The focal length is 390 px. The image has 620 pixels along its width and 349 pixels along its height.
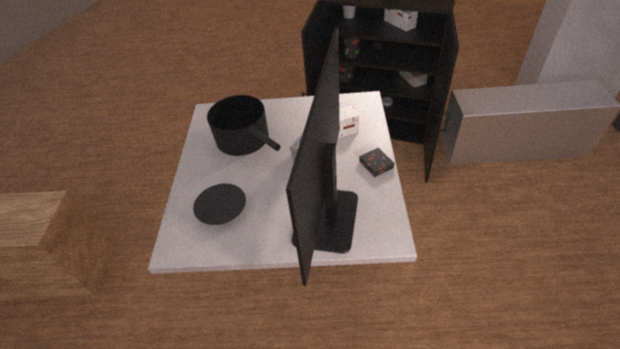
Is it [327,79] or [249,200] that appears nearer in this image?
[327,79]

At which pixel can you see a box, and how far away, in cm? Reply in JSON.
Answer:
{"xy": [376, 162], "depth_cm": 125.1}

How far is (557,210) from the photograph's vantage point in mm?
1971

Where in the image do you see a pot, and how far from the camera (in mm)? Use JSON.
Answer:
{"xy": [239, 118], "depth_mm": 1474}

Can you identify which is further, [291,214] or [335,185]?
[335,185]

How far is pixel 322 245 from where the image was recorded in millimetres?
1071

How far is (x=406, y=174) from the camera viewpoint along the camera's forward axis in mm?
2207

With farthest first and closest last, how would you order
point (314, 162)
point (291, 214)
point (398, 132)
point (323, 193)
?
point (398, 132), point (323, 193), point (314, 162), point (291, 214)

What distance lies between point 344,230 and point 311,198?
29.4 cm

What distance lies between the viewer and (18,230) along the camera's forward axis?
1537 millimetres

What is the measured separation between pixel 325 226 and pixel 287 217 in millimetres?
120

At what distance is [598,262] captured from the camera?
5.796ft

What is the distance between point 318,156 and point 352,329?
1.036m

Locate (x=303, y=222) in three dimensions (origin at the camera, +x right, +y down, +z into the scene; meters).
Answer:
(-0.013, 0.097, 0.775)

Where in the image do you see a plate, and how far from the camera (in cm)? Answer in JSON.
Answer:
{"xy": [219, 204], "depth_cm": 120.4}

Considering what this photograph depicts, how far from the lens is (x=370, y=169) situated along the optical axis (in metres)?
1.239

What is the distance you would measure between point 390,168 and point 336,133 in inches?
8.98

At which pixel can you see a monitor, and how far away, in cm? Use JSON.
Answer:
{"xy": [321, 176], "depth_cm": 94.6}

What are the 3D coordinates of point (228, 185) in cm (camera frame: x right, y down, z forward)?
(-26.1, 3.5, 124.0)

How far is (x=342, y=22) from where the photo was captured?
82.82 inches

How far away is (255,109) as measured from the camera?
1.426 meters
